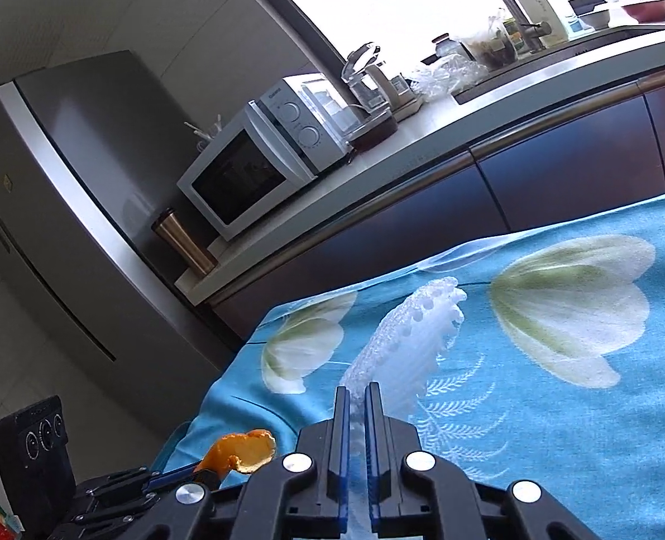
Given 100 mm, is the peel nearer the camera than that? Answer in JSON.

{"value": false}

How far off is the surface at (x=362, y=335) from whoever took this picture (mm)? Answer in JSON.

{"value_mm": 332}

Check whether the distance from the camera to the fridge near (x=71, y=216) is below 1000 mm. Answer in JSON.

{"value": true}

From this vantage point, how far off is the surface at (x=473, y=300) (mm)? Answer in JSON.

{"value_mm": 257}

